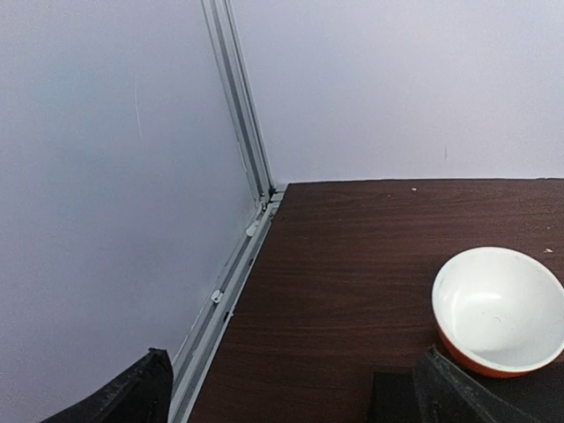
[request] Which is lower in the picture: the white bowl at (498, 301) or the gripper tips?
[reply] The gripper tips.
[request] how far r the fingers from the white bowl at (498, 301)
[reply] ~21.8cm.
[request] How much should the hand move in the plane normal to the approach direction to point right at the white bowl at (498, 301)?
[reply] Right by 18.1cm, down by 6.8cm.
